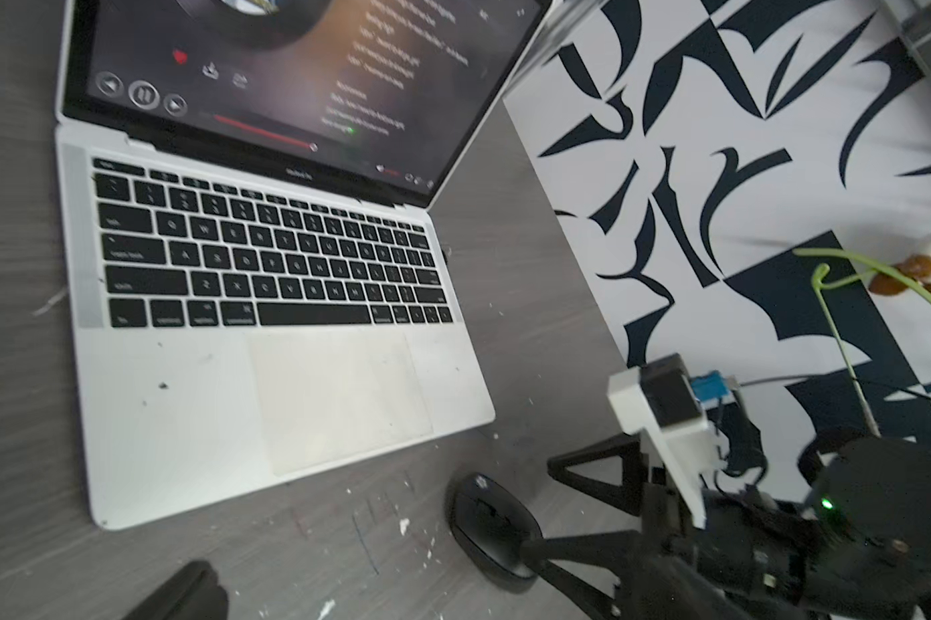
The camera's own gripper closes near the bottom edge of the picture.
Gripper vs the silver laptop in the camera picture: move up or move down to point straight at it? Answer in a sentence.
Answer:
The gripper should go up.
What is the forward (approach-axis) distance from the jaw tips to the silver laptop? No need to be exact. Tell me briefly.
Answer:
27 centimetres more.
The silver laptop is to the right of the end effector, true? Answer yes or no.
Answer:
no
